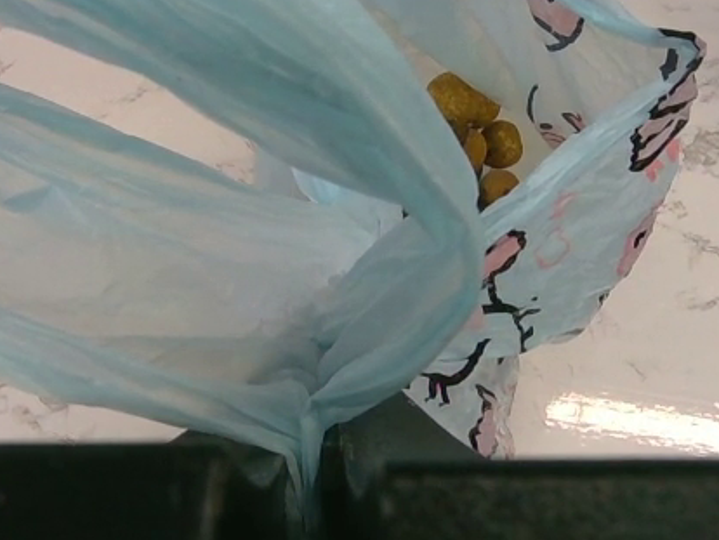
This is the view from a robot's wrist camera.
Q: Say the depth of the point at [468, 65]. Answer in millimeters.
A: about 189 millimeters
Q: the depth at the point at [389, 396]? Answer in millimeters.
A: about 101 millimeters
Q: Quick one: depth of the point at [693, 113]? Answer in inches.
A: about 17.9 inches
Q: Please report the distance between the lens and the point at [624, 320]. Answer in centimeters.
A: about 40.9 centimeters
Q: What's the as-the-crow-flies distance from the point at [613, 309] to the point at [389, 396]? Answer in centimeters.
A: about 34.4 centimeters
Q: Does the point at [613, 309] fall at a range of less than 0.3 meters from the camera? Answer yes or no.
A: no
